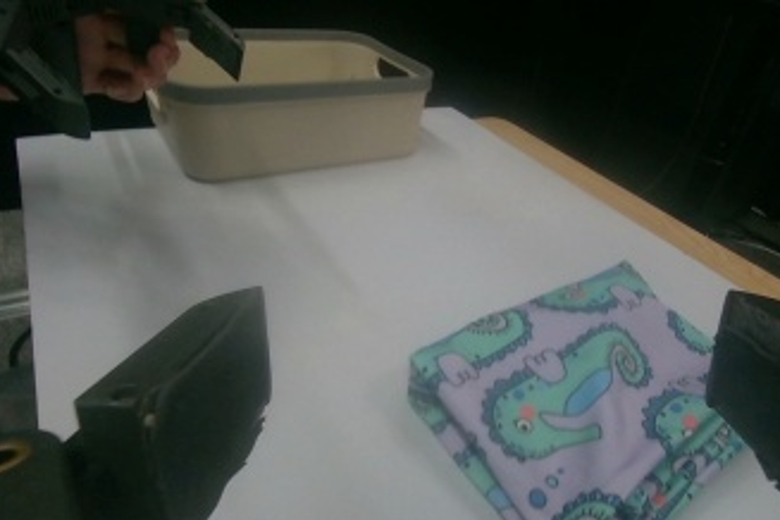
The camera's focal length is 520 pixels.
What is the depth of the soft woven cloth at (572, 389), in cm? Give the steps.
True size ≈ 13.7 cm
Edge pixels: (503, 310), (676, 508)
Apparent size = sqrt((676 - 503)^2 + (508 - 310)^2) = 263 px
Distance from the camera = focal length * true size / apparent size = 520 * 13.7 / 263 = 27.1 cm
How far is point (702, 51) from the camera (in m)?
1.316
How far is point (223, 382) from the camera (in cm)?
7.4
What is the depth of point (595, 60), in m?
1.461
